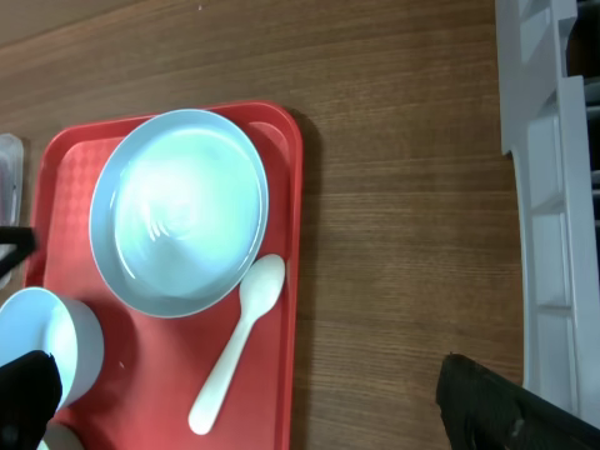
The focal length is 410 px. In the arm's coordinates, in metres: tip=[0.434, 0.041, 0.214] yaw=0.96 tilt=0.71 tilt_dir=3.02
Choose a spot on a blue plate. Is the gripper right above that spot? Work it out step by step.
Blue plate: pixel (181, 194)
Where the gripper would land: (361, 324)
Error right in the image ≈ -0.155 m
Error up in the image ≈ 0.113 m
Image right, in the arm's axes = (cos(yaw), sin(yaw)) = (cos(0.96), sin(0.96)) = (0.574, 0.819)
Image up, in the arm's axes = (-sin(yaw), cos(yaw)) = (-0.819, 0.574)
Move = error right × image right + error up × image up = -0.155 × (0.574, 0.819) + 0.113 × (-0.819, 0.574) = (-0.182, -0.062) m
Target = tip + move = (0.434, 0.041) + (-0.182, -0.062) = (0.252, -0.021) m
Length of the move = √((-0.182)² + (-0.062)²) = 0.192 m
Lined up (within 0.02 m)? 0.192 ≥ 0.02, so no
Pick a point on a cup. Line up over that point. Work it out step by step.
Cup: pixel (45, 323)
Where the gripper would land: (361, 324)
Error right in the image ≈ -0.313 m
Error up in the image ≈ -0.008 m
Image right, in the arm's axes = (cos(yaw), sin(yaw)) = (cos(0.96), sin(0.96)) = (0.574, 0.819)
Image up, in the arm's axes = (-sin(yaw), cos(yaw)) = (-0.819, 0.574)
Move = error right × image right + error up × image up = -0.313 × (0.574, 0.819) + (-0.008) × (-0.819, 0.574) = (-0.173, -0.261) m
Target = tip + move = (0.434, 0.041) + (-0.173, -0.261) = (0.261, -0.220) m
Length of the move = √((-0.173)² + (-0.261)²) = 0.313 m
Lined up already (within 0.02 m)? 0.313 ≥ 0.02, so no
